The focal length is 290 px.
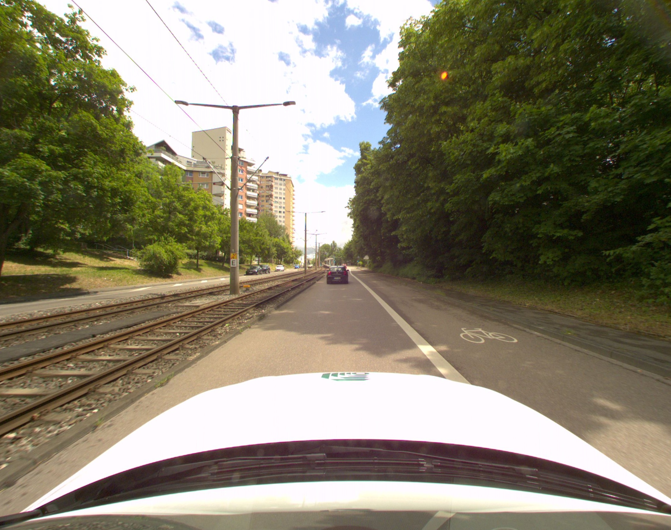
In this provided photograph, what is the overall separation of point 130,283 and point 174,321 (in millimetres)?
18549

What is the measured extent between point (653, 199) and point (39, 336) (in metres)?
14.9

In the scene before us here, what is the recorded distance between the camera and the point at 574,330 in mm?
5585

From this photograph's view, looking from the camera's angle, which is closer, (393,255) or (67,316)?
(67,316)

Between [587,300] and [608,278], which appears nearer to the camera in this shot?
[587,300]

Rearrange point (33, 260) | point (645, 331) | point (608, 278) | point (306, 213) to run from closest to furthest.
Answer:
point (645, 331) → point (608, 278) → point (33, 260) → point (306, 213)

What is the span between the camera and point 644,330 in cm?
562

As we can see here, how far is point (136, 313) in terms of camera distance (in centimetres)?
934

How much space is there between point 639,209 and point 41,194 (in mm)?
21400

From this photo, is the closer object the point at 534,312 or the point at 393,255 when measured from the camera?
the point at 534,312

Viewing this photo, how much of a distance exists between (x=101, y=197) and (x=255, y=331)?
13106mm

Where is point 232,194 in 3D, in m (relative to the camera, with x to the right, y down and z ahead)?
(-5.42, -3.68, 15.62)

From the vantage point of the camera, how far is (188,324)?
7.97 meters

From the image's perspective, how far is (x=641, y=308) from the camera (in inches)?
252

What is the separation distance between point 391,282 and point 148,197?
16920mm

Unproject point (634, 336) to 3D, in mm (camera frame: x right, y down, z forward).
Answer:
(5590, 1309, 5381)

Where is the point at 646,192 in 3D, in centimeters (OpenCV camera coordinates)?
(750, -173, 688)

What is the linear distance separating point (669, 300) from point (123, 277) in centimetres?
3006

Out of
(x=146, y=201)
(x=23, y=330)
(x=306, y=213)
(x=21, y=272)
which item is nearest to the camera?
(x=23, y=330)

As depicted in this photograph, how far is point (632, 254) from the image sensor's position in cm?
761

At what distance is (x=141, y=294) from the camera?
1577 centimetres

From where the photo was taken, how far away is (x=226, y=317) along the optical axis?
8.20 metres

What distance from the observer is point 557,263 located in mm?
9983
